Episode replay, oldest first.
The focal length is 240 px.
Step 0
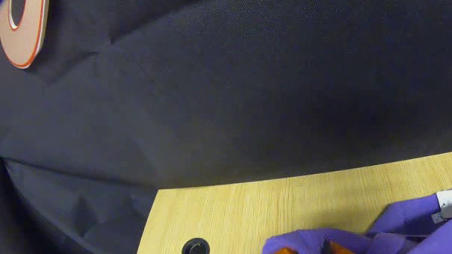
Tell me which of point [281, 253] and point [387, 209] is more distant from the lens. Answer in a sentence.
Point [387, 209] sits farther back.

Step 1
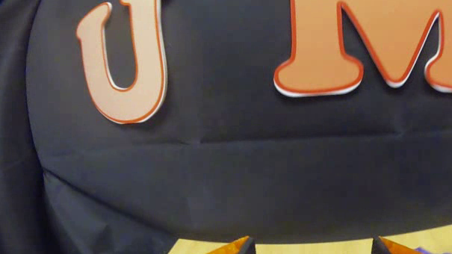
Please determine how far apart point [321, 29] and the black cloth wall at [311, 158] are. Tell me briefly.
Around 22.7 centimetres, point to point.

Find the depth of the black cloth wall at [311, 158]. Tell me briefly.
36.4 centimetres, roughly.

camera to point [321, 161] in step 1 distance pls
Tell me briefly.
About 35.9 centimetres from the camera.

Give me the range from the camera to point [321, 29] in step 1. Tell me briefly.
Roughly 26.3 centimetres from the viewpoint.

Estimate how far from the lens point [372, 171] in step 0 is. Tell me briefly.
Roughly 28.6 centimetres from the viewpoint.

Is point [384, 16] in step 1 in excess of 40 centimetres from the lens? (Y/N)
N

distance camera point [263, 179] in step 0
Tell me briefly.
37.5 centimetres or so.

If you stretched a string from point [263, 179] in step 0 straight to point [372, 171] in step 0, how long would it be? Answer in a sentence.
That's roughly 17.1 centimetres.

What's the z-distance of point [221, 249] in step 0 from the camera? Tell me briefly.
Close to 33.3 centimetres.

